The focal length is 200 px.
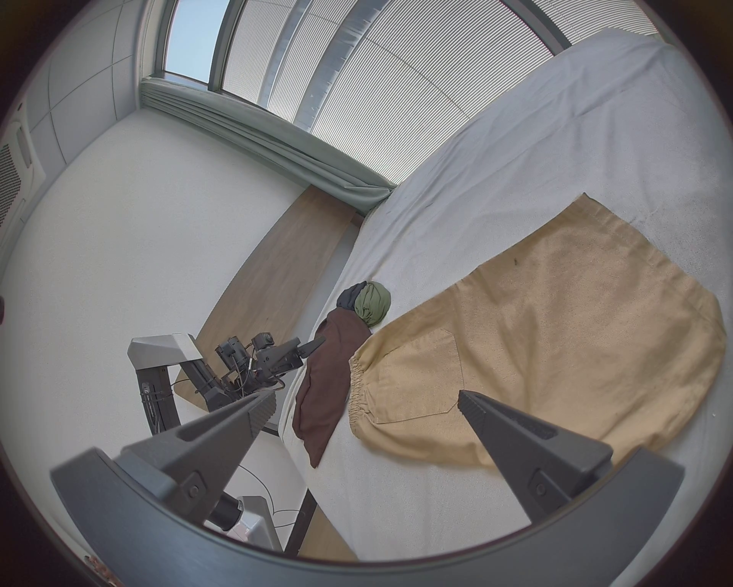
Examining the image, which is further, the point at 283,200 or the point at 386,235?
the point at 283,200

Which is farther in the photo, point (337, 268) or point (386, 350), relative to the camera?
point (337, 268)

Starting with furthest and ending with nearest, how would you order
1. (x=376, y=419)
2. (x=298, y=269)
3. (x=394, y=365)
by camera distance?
(x=298, y=269) → (x=394, y=365) → (x=376, y=419)

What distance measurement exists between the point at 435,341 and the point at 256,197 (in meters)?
1.328

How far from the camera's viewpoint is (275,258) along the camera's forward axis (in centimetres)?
101.6

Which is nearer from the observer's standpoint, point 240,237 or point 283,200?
point 240,237

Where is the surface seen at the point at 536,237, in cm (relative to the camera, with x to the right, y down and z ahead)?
(22.0, -7.2, 20.1)

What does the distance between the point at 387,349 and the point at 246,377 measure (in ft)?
0.933

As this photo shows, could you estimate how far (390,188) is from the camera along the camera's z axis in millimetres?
1195

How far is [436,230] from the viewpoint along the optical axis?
18.51 inches

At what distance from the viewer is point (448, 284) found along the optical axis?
13.35 inches

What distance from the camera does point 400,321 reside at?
333 millimetres

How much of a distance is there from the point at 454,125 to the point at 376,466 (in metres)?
1.397

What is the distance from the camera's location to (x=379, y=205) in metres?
1.221

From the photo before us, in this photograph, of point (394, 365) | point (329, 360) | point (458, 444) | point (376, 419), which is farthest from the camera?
point (329, 360)

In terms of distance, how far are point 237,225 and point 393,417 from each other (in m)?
1.213

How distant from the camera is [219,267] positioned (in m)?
0.874

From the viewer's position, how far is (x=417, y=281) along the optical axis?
0.436 metres

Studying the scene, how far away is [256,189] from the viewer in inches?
43.27

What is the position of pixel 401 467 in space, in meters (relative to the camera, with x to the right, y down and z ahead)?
(0.049, 0.239, 0.218)

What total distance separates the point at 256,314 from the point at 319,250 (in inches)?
20.67

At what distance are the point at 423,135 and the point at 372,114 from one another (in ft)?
1.028

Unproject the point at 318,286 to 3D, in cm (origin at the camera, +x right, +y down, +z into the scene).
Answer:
(-26.3, -4.5, 109.4)
